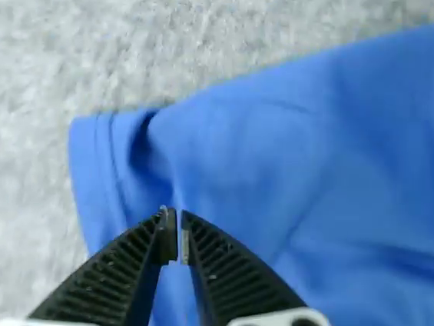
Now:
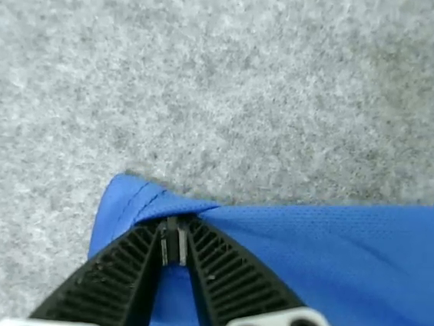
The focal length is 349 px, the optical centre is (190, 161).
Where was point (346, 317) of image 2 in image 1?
[251, 145]
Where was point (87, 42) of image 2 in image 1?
out of view
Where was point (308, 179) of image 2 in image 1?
[203, 44]
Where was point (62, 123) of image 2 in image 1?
[1, 40]
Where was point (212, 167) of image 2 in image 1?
[125, 50]
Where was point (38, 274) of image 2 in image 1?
[12, 164]
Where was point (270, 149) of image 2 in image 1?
[167, 26]
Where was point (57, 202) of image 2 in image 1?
[12, 104]
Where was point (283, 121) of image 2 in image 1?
[173, 0]
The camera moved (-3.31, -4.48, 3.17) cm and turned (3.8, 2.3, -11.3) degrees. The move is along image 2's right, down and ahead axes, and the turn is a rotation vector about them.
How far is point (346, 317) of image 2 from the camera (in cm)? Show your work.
In image 1: (251, 145)
Lens distortion: small
Corrected for the turn = (251, 145) rotated by (-3.8, -2.3, 11.3) degrees = (236, 179)
Disparity in y = 179 − 317 = -138 px
Pixels from centre = 179 − 161 = 18 px
Depth = (focal length × move down − pixels from centre × move ahead) / disparity = (349 × (-4.48) − 18 × 3.17) / (-138) = (-1563.52 − 57.06) / (-138) = -1620.58 / (-138) = 11.7 cm
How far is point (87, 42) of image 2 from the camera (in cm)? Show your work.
In image 1: out of view, so can't triangulate
Depth ≈ 11.8 cm
